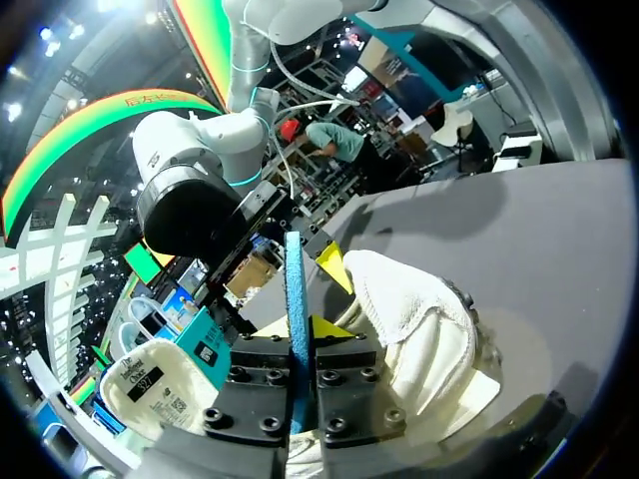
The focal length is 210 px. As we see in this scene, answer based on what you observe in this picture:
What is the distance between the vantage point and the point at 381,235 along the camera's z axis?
391mm

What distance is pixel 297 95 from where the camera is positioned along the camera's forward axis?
80.46 inches

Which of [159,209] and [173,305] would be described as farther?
[173,305]

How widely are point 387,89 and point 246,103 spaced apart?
424.7 cm

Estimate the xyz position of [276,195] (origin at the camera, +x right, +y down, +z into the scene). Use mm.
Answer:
(-29, -35, 164)

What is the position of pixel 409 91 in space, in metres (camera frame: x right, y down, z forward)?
(1.795, -2.729, 2.897)

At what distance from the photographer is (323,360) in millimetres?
73

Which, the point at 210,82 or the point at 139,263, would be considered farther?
the point at 139,263

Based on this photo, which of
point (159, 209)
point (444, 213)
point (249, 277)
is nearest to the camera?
point (159, 209)

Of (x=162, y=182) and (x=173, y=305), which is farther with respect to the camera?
(x=173, y=305)

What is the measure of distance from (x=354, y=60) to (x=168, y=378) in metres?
5.09

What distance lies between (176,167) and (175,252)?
6.7cm

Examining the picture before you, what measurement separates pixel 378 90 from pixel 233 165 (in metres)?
4.56

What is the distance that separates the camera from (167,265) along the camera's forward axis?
550.8 centimetres

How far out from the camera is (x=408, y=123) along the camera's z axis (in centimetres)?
344.0

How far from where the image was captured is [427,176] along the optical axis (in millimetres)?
2346

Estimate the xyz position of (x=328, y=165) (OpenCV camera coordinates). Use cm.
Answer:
(18.5, -84.0, 230.7)

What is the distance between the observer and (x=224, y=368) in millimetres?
391

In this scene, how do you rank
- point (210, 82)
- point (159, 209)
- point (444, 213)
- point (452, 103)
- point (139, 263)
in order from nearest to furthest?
point (159, 209)
point (444, 213)
point (452, 103)
point (210, 82)
point (139, 263)

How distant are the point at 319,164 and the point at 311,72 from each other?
1.25 meters

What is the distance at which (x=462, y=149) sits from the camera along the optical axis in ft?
5.97

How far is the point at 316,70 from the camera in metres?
2.01

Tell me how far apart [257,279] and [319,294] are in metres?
2.79
